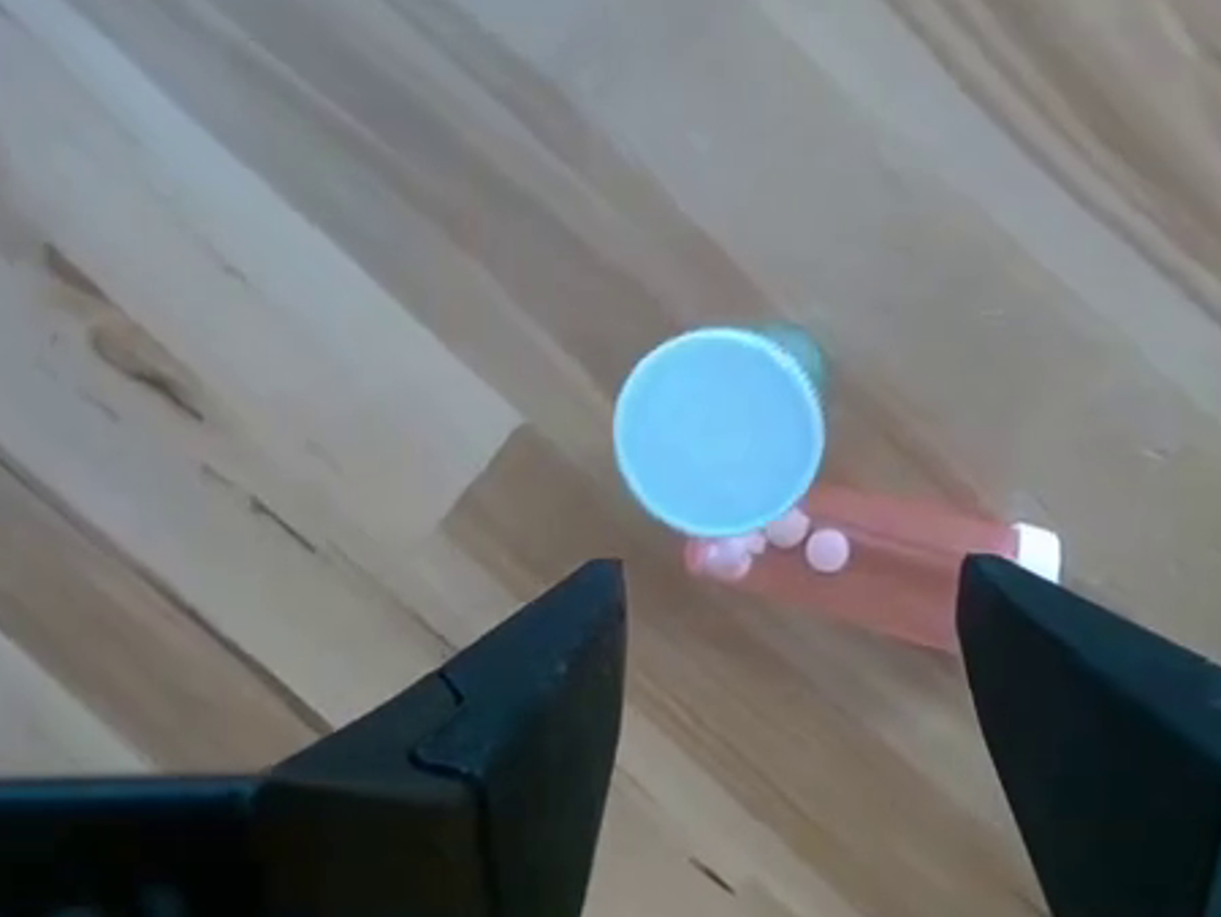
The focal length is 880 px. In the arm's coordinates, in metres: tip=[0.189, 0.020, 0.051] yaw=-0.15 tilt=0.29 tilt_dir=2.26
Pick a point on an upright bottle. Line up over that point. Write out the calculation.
Upright bottle: at (717, 432)
Going straight down, the gripper lands at: (850, 479)
Error right in the image ≈ -0.012 m
Error up in the image ≈ 0.019 m
Image right, in the arm's axes = (cos(yaw), sin(yaw)) = (cos(-0.15), sin(-0.15)) = (0.989, -0.149)
Image up, in the arm's axes = (-sin(yaw), cos(yaw)) = (0.149, 0.989)
Move = error right * image right + error up * image up = -0.012 * (0.989, -0.149) + 0.019 * (0.149, 0.989) = (-0.009, 0.021) m
Goal = tip + move = (0.189, 0.020) + (-0.009, 0.021) = (0.180, 0.041) m
Distance to move = sqrt((-0.009)^2 + 0.021^2) = 0.023 m
Lined up before the move (within 0.02 m)? 0.023 >= 0.02, so no
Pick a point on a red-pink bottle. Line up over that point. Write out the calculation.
Red-pink bottle: at (883, 533)
Going straight down, the gripper lands at: (850, 479)
Error right in the image ≈ 0.007 m
Error up in the image ≈ -0.010 m
Image right, in the arm's axes = (cos(yaw), sin(yaw)) = (cos(-0.15), sin(-0.15)) = (0.989, -0.149)
Image up, in the arm's axes = (-sin(yaw), cos(yaw)) = (0.149, 0.989)
Move = error right * image right + error up * image up = 0.007 * (0.989, -0.149) + (-0.010) * (0.149, 0.989) = (0.005, -0.011) m
Goal = tip + move = (0.189, 0.020) + (0.005, -0.011) = (0.194, 0.009) m
Distance to move = sqrt(0.005^2 + (-0.011)^2) = 0.012 m
Lined up before the move (within 0.02 m)? 0.012 < 0.02, so yes
